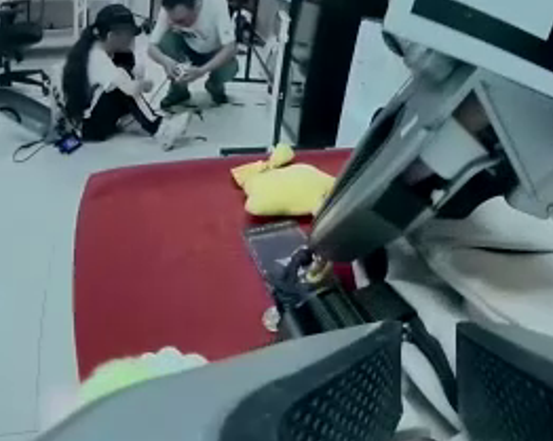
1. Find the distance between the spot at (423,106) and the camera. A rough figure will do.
Approximately 4 inches.
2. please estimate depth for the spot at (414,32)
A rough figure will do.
Approximately 3 inches.
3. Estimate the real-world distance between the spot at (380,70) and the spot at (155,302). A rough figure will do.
Approximately 45 inches.
